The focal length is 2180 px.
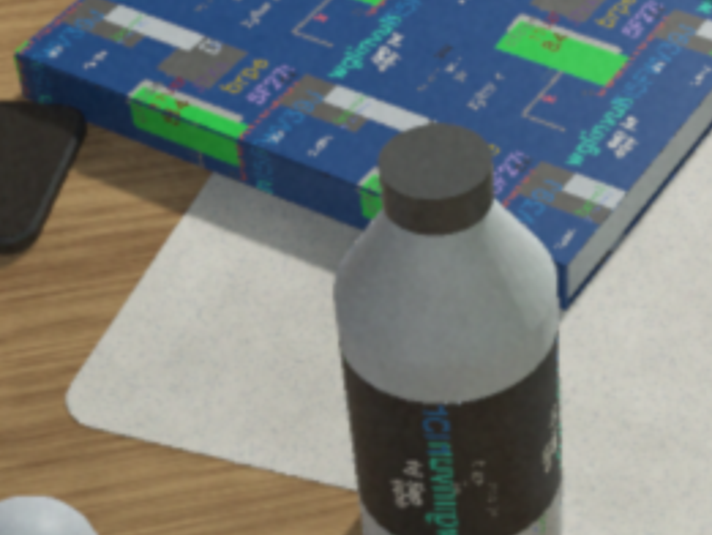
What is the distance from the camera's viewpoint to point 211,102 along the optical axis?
0.796m

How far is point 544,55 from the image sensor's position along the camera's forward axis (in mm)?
801

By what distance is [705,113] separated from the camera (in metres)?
0.789

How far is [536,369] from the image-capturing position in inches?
23.49

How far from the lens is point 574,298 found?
2.418ft

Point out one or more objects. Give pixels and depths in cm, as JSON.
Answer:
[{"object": "book", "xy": [394, 36], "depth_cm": 81.6}, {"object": "bottle", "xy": [451, 375], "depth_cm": 58.2}]

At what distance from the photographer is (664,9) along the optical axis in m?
0.816

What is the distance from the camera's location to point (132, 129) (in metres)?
0.813

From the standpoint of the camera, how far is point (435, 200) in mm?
560
